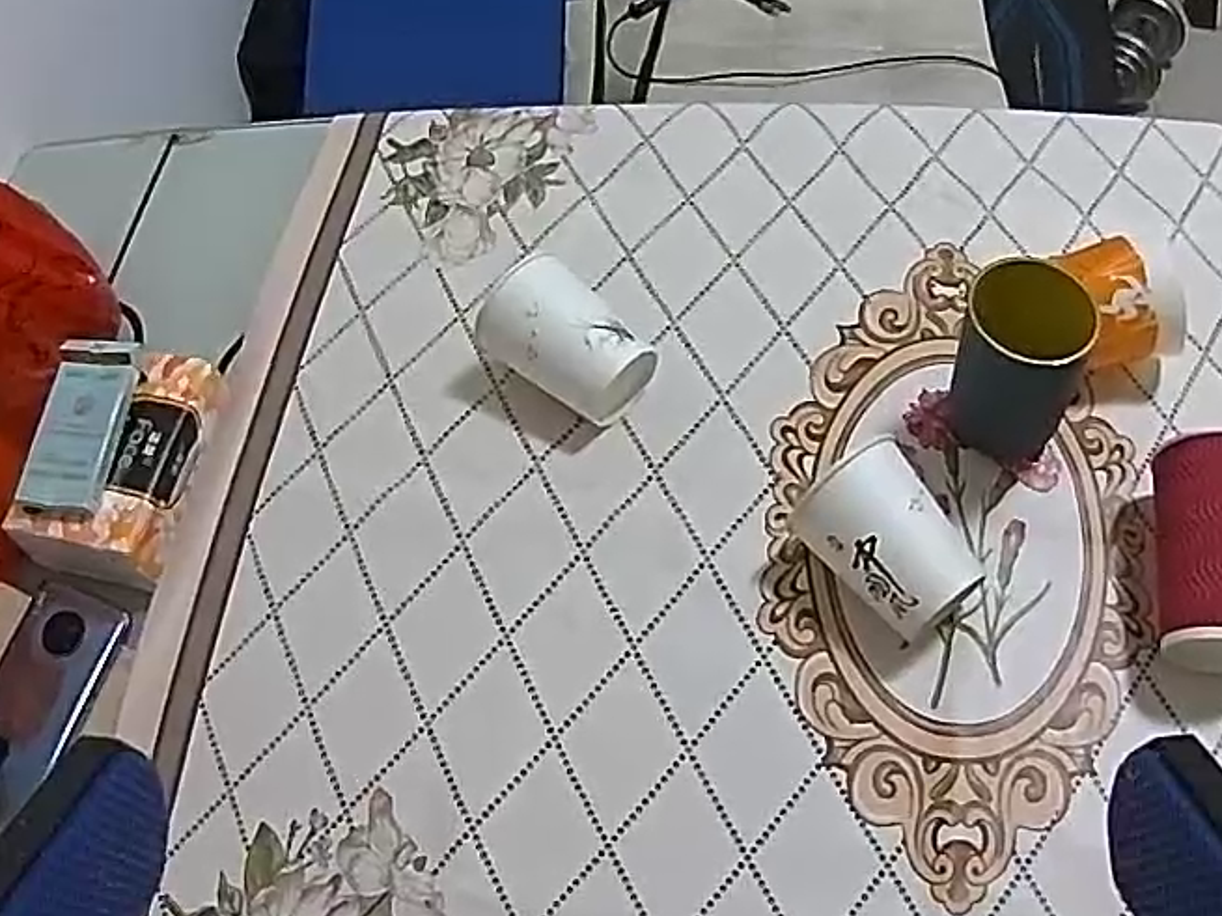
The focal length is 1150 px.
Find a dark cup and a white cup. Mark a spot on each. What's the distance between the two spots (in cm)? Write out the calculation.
Dark cup: pixel (1025, 340), depth ≈ 58.5 cm
White cup: pixel (538, 323), depth ≈ 63.6 cm
Offset in the image plane ≈ 26.2 cm
Depth offset = 63.6 - 58.5 = 5.1 cm
Straight-line distance = sqrt(offset in the image plane^2 + depth offset^2) = sqrt(26.2^2 + 5.1^2) = 26.7 cm
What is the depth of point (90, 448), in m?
0.60
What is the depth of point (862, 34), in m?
1.32
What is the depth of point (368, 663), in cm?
59.1
